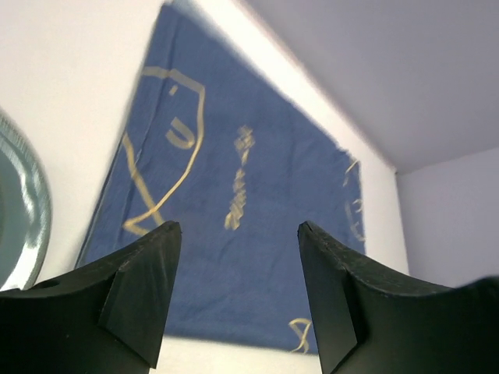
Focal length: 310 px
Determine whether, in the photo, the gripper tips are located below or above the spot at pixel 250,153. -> Below
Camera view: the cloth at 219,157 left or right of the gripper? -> Left
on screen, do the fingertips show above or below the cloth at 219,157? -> Below
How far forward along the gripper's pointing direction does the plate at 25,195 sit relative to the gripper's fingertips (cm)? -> 5.3 cm
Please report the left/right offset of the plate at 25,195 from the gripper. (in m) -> 0.156 m to the left
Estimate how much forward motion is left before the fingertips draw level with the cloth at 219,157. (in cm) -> 19.4 cm
